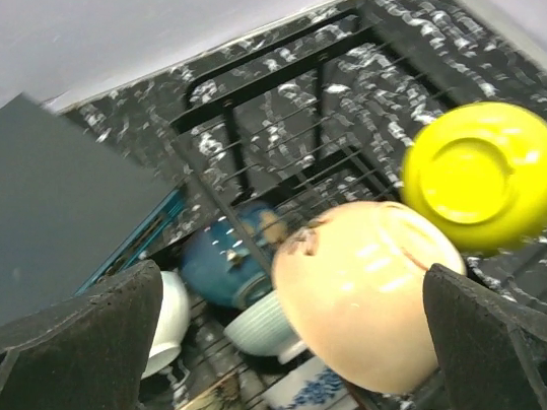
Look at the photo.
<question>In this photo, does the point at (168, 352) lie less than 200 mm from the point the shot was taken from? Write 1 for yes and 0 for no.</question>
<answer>0</answer>
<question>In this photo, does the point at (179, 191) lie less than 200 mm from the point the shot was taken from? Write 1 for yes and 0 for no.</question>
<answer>0</answer>
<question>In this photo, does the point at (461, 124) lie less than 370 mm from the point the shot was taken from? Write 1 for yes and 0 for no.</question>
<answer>1</answer>
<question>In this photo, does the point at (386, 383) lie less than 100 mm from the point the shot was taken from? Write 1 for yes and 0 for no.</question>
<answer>0</answer>
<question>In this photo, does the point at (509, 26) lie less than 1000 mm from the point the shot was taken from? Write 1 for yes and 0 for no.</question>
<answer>1</answer>
